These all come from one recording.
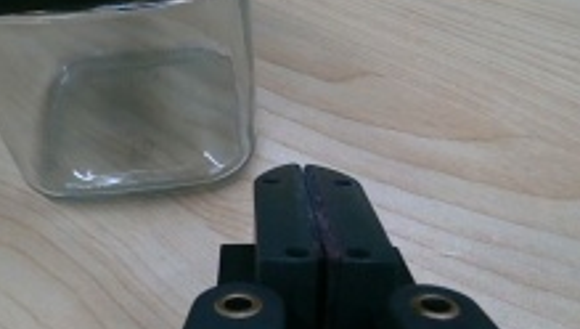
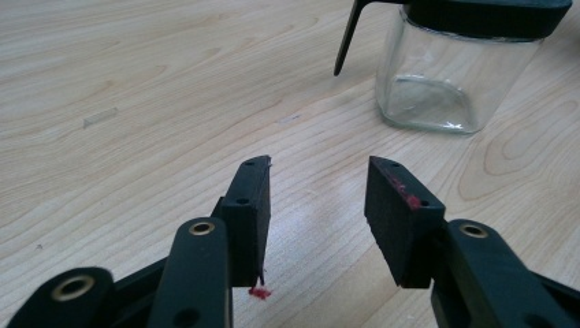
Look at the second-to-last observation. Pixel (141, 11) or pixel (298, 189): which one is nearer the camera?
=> pixel (298, 189)
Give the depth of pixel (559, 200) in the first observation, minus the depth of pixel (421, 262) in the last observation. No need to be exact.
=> 9 cm
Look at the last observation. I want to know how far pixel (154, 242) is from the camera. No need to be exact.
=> 14 cm
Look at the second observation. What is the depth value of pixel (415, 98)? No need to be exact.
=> 18 cm
